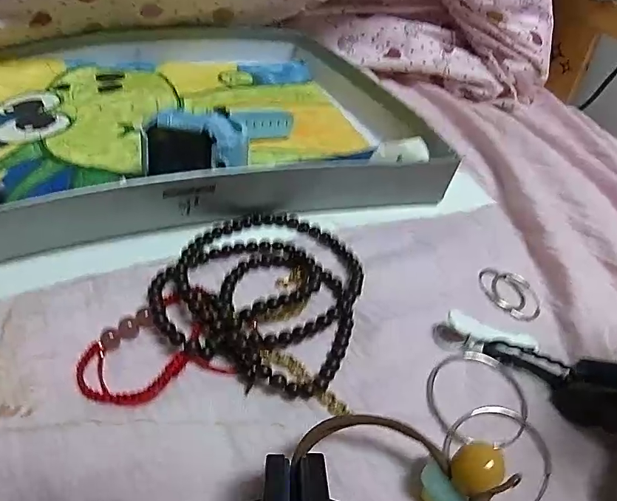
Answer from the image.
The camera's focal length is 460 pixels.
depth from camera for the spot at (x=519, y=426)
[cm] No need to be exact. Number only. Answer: 16
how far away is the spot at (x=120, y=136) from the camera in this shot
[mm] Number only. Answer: 264
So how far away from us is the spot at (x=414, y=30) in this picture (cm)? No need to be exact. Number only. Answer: 45
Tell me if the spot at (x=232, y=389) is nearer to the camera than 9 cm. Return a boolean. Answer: False
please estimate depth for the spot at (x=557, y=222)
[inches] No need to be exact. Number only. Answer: 11
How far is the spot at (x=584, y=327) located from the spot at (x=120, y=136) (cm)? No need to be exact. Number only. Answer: 29
